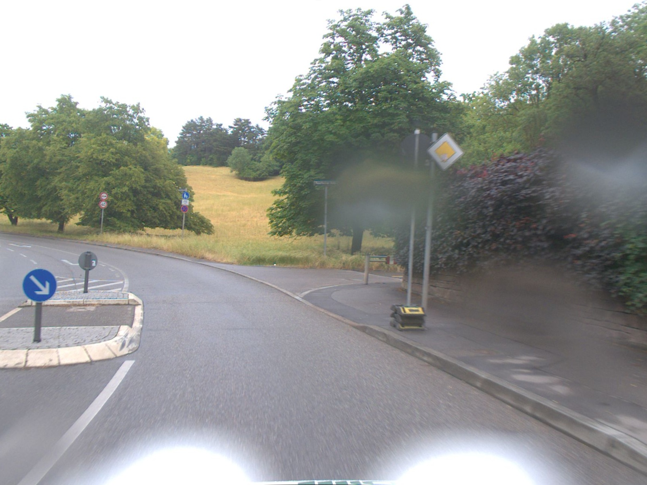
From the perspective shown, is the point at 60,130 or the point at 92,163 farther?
the point at 60,130

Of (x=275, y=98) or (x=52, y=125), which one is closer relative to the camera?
(x=275, y=98)

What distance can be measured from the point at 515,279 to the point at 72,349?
25.2 ft

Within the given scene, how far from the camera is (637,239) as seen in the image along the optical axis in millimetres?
8268

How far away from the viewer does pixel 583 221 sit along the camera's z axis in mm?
9611

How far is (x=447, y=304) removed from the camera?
14.1m

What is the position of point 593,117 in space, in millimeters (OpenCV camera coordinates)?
(14260, -6300, 34620)

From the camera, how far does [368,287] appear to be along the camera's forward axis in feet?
58.8

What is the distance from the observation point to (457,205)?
13782mm

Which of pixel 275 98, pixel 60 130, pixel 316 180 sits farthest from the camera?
pixel 60 130

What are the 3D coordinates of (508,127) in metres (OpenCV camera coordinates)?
(20.61, -12.15, 72.83)

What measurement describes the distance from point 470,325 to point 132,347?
525cm

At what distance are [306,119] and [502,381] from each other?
27461mm

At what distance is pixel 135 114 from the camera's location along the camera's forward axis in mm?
58874

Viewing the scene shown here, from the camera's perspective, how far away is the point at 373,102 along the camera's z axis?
1358 inches

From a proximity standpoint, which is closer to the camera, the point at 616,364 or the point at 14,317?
the point at 616,364

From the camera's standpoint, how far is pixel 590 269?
928 centimetres

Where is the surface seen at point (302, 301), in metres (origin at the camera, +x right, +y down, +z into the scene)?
(-0.48, 1.29, 15.05)

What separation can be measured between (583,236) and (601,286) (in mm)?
877

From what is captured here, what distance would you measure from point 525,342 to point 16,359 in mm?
6430

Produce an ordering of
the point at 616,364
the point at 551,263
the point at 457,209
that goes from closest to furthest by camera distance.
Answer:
the point at 616,364, the point at 551,263, the point at 457,209

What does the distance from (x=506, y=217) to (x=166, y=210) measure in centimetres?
4829

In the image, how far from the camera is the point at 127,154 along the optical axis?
58.6 m
